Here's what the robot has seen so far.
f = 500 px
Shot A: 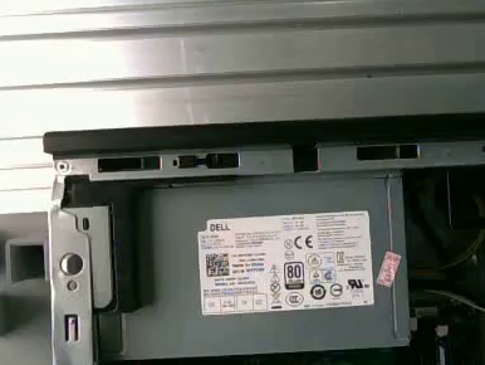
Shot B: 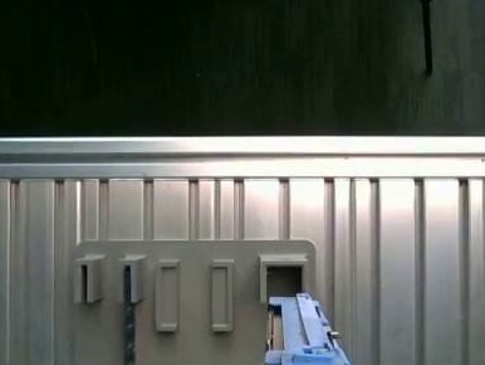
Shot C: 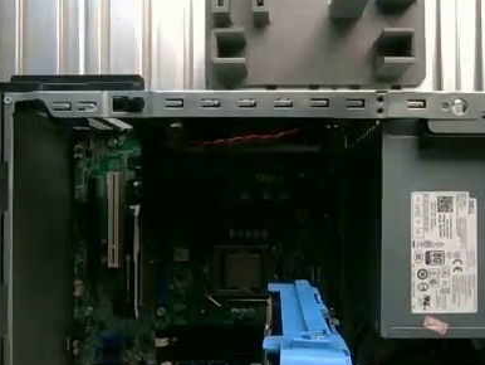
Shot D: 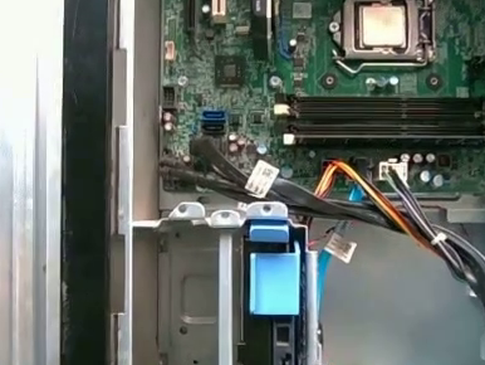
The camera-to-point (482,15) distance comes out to 35 cm.
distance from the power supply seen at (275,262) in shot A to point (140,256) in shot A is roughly 6 cm
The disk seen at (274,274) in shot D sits 21 cm from the camera.
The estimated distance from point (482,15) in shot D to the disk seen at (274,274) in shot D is 27 cm.
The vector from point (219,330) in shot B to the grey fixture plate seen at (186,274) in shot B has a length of 5 cm.
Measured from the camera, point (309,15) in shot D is 36 cm away.
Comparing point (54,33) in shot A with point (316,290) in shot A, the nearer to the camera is point (316,290) in shot A.
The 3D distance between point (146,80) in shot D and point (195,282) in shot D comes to 15 cm.
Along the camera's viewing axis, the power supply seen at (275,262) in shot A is 22 cm out.
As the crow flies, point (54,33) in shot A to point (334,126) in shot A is 27 cm.
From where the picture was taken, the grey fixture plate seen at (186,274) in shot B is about 42 cm away.
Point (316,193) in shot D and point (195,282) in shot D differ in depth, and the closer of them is point (316,193) in shot D.
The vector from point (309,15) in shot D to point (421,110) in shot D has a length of 10 cm.
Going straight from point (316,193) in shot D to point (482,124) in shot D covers 13 cm.
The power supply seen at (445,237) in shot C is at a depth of 31 cm.
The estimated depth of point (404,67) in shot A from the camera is 38 cm.
